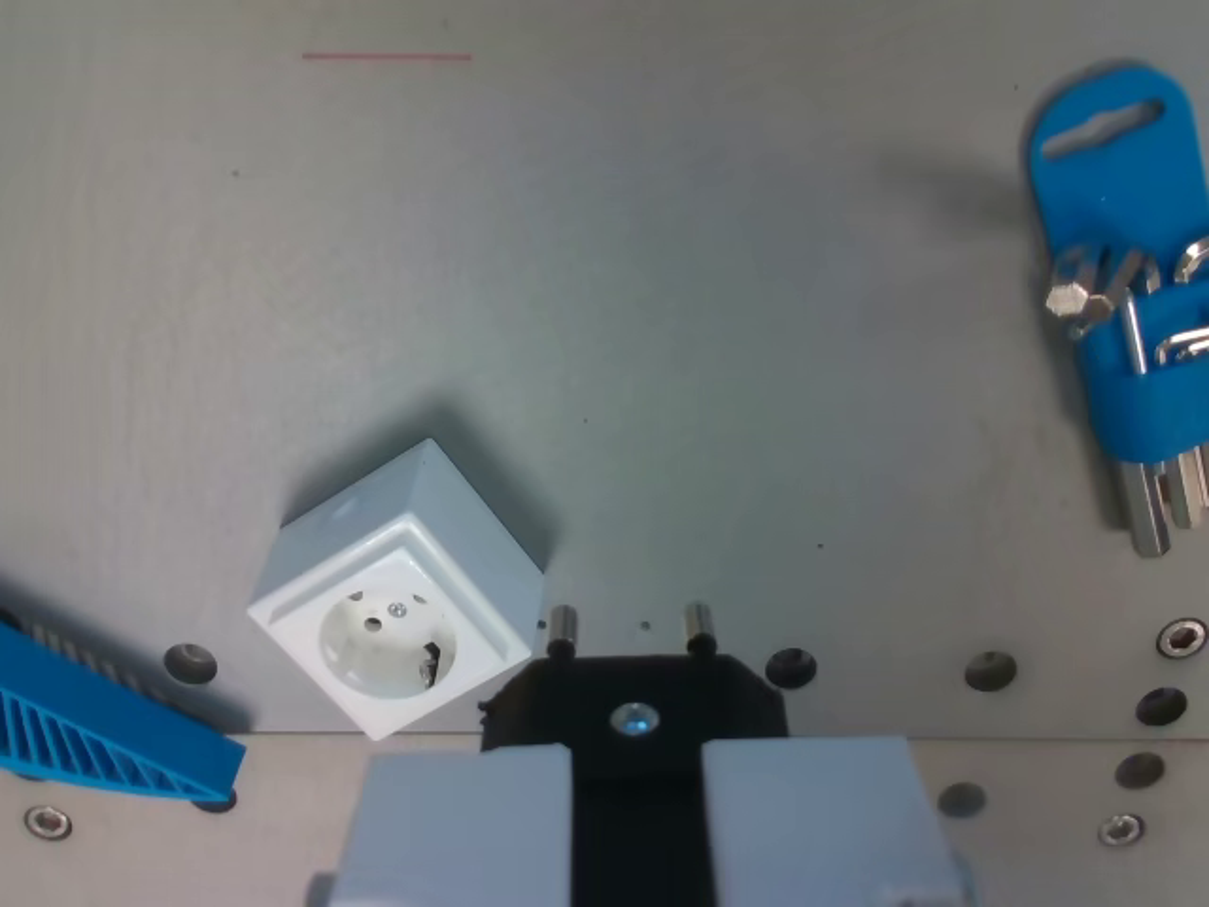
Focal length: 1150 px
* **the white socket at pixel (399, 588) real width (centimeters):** 7.4
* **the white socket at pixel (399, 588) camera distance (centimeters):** 33.0
